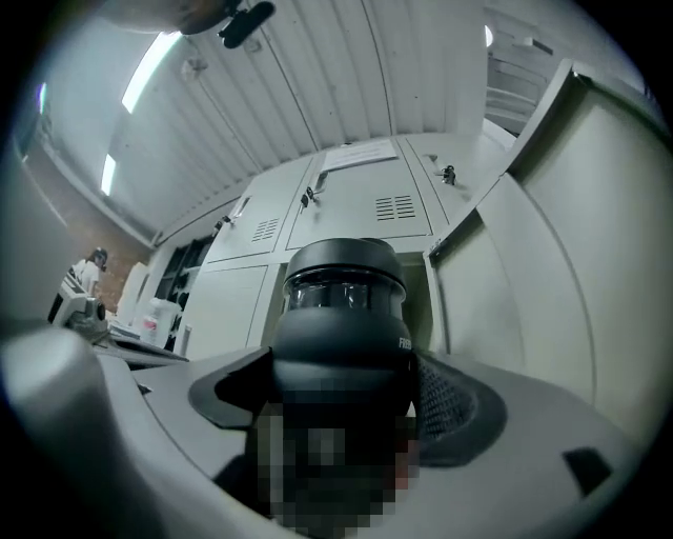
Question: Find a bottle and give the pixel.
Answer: (x=342, y=306)

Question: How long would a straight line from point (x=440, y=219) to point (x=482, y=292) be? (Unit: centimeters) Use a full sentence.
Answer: The actual distance between point (x=440, y=219) and point (x=482, y=292) is close to 15.9 centimetres.

